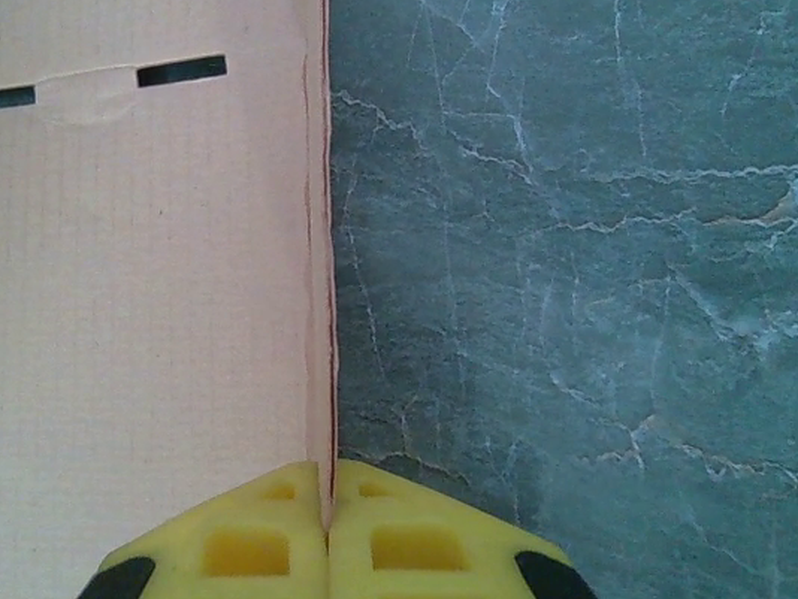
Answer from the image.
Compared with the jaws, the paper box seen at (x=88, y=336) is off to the left.
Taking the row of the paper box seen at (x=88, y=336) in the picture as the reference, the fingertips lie below it.
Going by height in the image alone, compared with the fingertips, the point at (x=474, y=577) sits lower.
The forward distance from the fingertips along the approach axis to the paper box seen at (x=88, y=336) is 1.3 in.
